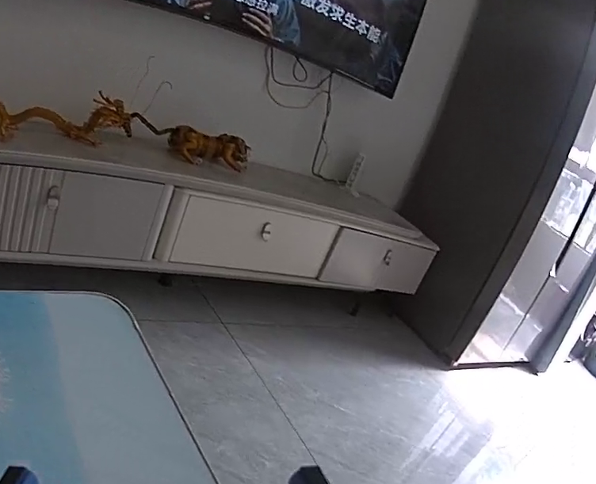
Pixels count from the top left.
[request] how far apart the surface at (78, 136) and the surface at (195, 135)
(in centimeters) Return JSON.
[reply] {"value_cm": 33.8}
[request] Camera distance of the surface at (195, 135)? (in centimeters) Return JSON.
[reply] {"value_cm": 136.9}
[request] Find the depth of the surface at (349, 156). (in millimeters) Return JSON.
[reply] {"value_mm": 1916}
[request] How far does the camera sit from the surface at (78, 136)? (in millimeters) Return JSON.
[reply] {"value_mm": 1167}
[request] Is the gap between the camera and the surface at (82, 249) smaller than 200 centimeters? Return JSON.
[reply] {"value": true}
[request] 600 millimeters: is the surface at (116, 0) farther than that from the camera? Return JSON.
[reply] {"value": true}
